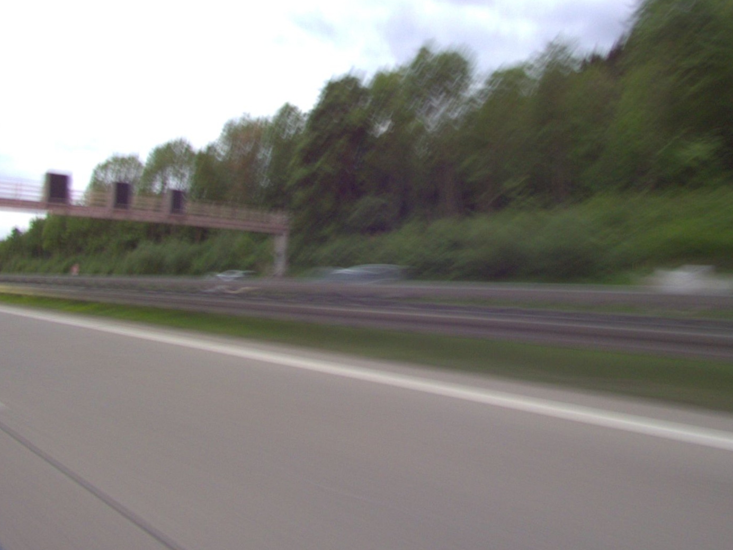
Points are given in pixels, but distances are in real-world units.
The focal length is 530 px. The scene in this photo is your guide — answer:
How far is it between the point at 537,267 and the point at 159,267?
51.0m

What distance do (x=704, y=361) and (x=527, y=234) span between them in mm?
28792

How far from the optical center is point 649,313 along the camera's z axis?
8636 millimetres

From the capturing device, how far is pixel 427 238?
46258 mm

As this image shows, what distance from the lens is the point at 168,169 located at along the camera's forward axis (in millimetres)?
77520

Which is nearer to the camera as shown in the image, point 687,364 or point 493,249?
point 687,364

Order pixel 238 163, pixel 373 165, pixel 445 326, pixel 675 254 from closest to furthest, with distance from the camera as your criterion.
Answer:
pixel 445 326 < pixel 675 254 < pixel 373 165 < pixel 238 163

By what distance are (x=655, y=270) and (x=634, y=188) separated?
1870 centimetres

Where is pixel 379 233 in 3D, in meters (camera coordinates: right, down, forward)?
(1.26, -3.79, 49.80)

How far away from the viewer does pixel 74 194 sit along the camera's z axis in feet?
120

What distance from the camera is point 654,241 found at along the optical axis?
31060mm

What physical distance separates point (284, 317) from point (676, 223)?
2870 centimetres

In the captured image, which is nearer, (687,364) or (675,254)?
(687,364)

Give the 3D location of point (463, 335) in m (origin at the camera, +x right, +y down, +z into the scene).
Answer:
(1.41, 0.85, 7.72)

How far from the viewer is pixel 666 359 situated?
662 cm

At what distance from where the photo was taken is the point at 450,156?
156 feet

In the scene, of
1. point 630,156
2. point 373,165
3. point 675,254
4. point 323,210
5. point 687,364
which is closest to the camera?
point 687,364

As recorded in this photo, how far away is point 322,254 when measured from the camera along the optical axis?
47712 millimetres

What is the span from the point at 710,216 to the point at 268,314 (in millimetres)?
28727

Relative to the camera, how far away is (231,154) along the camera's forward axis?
67118 mm

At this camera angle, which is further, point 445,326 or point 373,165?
point 373,165

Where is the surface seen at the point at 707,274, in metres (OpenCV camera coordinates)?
(18.41, -0.01, 28.09)

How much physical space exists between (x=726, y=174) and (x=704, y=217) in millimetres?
12648
